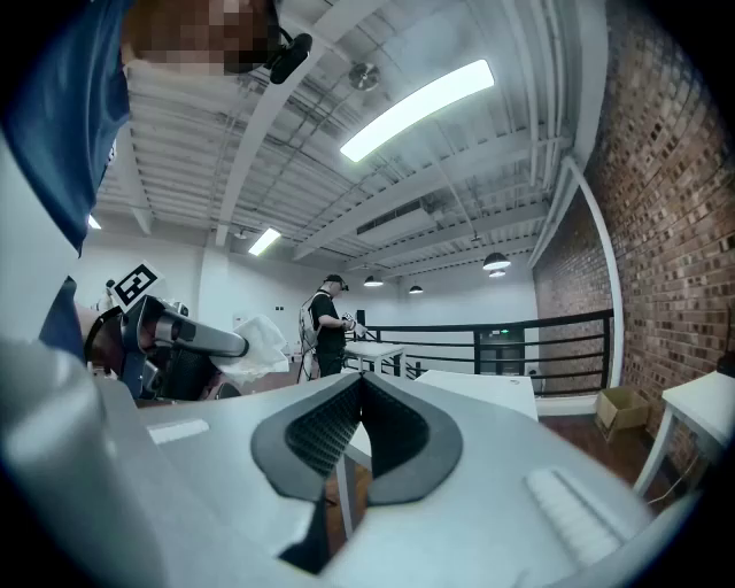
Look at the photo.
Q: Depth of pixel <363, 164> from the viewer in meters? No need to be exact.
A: ~1.9 meters
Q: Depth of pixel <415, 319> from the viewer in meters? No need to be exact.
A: ~6.8 meters
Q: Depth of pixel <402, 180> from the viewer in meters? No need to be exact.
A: ~2.1 meters
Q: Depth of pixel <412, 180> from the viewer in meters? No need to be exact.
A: ~2.0 meters
